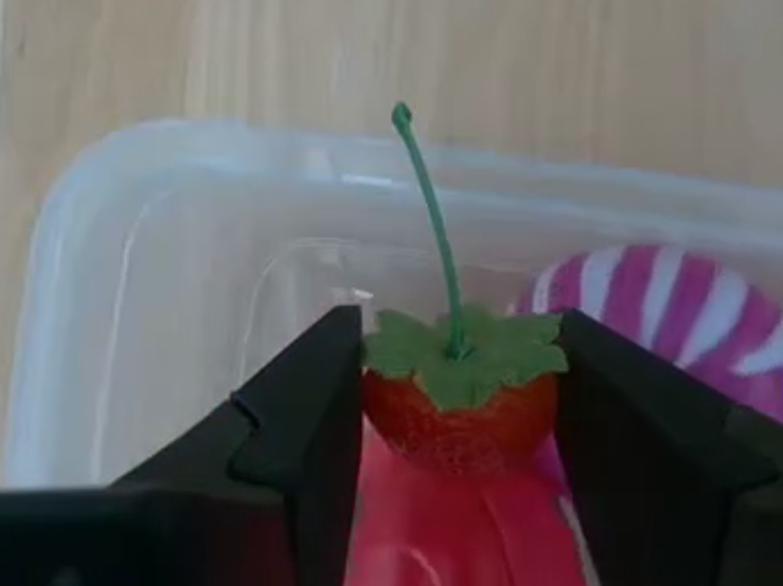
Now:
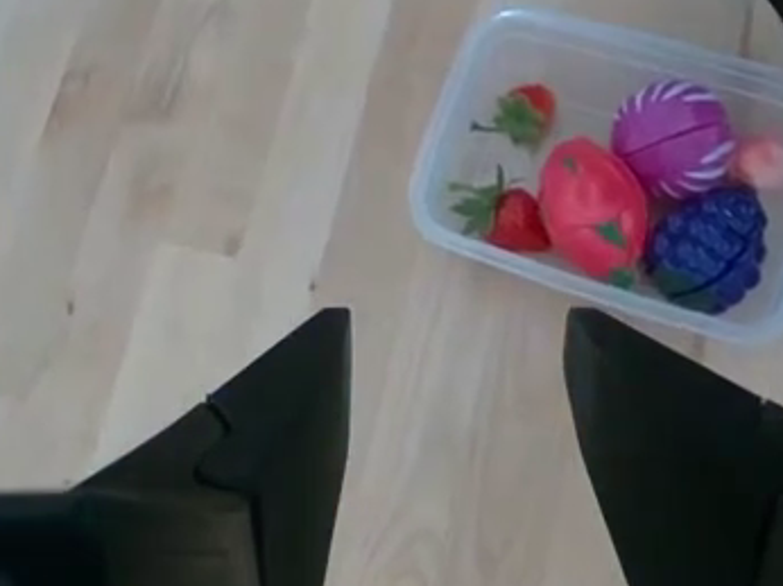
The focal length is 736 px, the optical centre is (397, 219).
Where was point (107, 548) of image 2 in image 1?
on the gripper
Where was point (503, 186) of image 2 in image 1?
hidden
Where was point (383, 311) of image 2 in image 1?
out of view
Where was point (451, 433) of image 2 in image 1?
out of view
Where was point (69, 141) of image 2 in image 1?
out of view
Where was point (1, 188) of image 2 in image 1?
out of view
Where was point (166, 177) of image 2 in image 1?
out of view
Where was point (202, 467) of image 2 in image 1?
on the gripper
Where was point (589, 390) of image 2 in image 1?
on the gripper
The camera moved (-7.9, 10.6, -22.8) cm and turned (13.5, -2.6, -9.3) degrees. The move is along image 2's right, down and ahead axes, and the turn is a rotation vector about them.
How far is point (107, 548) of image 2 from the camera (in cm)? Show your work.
Match in image 1: it moves with the camera, so can't triangulate
Depth ≈ 3.5 cm
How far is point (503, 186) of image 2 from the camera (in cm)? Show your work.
Match in image 1: hidden, so can't triangulate
Depth ≈ 37.2 cm
